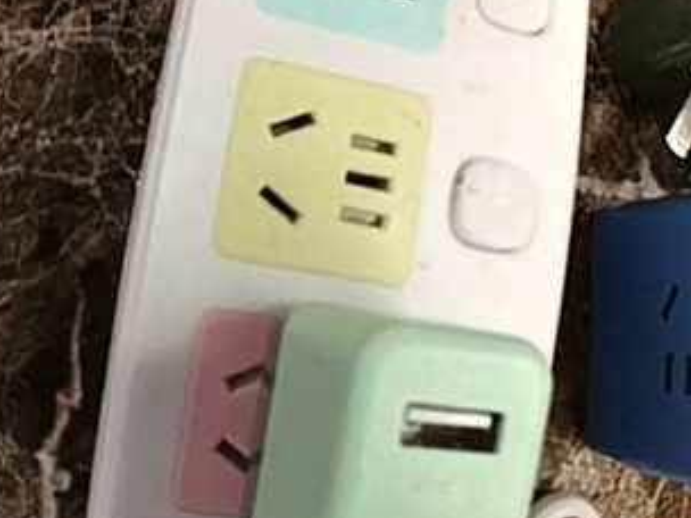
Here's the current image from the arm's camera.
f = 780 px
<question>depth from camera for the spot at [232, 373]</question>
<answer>12.2 cm</answer>
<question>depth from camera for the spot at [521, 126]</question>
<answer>13.7 cm</answer>
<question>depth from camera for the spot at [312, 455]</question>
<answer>8.9 cm</answer>
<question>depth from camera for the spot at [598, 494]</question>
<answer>17.9 cm</answer>
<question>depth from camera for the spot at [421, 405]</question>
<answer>8.4 cm</answer>
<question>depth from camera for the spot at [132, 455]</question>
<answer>11.8 cm</answer>
